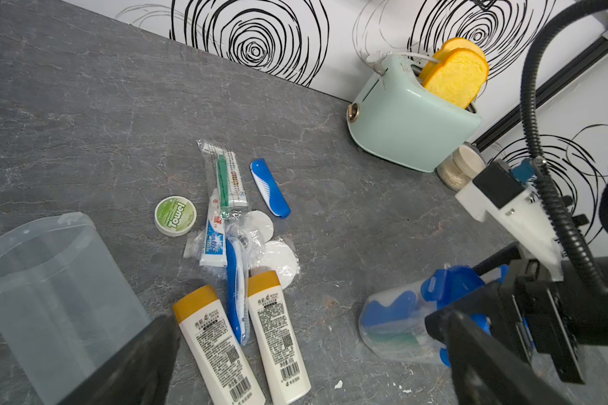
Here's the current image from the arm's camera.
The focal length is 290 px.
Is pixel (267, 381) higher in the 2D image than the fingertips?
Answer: No.
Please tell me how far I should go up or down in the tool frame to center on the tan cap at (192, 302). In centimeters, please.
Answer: 16.0 centimeters down.
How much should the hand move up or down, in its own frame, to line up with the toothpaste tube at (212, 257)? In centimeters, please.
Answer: 14.6 centimeters down.
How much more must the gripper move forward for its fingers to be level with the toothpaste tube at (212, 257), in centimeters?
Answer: 17.9 centimeters.
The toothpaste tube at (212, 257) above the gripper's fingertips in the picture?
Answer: Yes.
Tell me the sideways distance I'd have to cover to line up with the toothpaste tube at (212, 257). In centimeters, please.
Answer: 10.6 centimeters to the left.
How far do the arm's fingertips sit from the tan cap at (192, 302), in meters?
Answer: 0.240 meters.
